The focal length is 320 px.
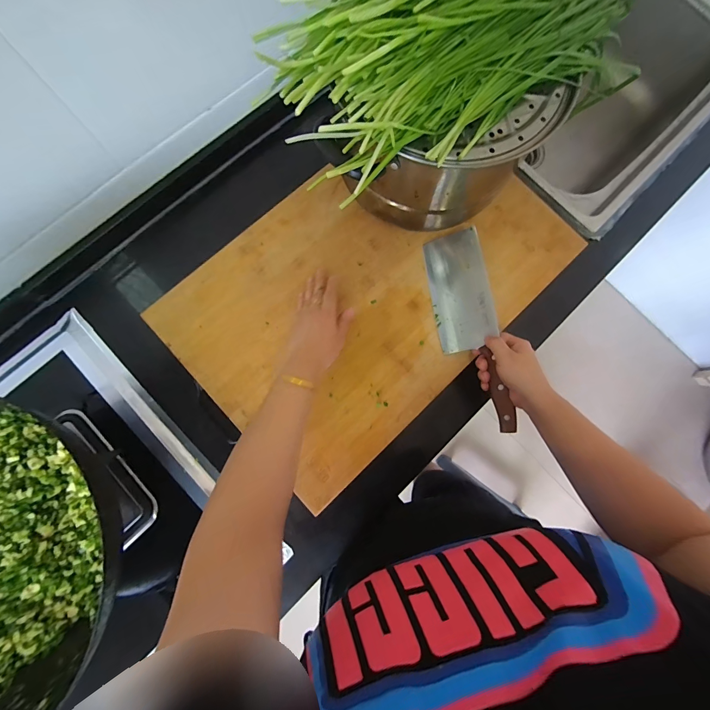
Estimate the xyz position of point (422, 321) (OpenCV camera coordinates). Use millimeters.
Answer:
(103, -51, 487)

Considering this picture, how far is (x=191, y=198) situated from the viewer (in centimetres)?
52.6

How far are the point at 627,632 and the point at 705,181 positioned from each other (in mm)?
1324

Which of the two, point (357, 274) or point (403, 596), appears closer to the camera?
point (403, 596)

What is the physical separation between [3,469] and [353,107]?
528 millimetres

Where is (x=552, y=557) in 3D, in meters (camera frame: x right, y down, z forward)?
(0.135, 0.138, 0.217)

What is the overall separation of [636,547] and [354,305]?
16.90 inches

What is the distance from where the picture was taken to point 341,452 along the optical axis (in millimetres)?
453

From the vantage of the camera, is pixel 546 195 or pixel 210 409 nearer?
pixel 210 409

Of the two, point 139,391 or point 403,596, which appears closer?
point 403,596

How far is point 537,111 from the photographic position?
0.349 meters

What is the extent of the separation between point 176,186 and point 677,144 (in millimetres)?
866

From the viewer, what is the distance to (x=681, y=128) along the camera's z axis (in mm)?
547

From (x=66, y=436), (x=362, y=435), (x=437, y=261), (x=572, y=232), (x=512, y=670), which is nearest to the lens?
(x=512, y=670)

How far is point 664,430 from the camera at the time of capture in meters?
1.376

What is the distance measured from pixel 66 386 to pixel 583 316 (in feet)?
5.952

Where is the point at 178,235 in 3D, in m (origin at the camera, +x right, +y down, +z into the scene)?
(-0.292, -0.198, 0.525)

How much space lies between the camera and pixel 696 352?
4.055 feet

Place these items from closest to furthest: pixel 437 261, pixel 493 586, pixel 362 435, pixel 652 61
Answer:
pixel 493 586 → pixel 362 435 → pixel 437 261 → pixel 652 61

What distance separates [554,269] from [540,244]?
0.048 metres

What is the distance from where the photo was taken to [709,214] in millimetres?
955

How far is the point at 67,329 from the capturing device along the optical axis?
0.478m

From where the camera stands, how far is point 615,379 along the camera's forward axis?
1476 mm
